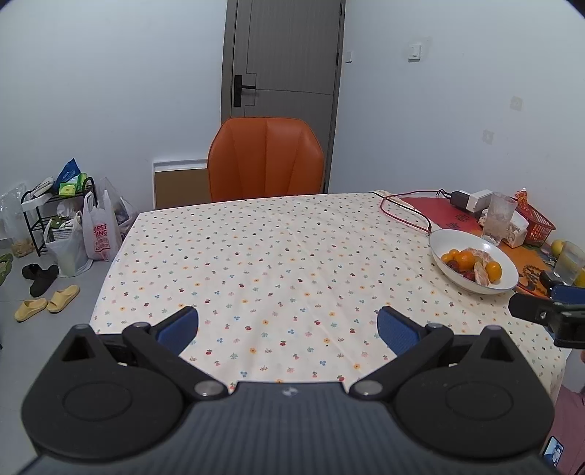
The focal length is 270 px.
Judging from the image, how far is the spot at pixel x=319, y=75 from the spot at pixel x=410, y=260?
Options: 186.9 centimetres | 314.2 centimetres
186.9 centimetres

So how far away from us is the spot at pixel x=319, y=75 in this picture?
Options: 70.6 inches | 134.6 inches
70.6 inches

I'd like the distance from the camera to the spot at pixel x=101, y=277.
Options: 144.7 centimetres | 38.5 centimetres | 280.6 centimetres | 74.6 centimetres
144.7 centimetres

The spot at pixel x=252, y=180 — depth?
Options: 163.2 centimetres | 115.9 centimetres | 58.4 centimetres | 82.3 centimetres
115.9 centimetres

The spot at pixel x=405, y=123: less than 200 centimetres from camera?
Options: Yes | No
Yes

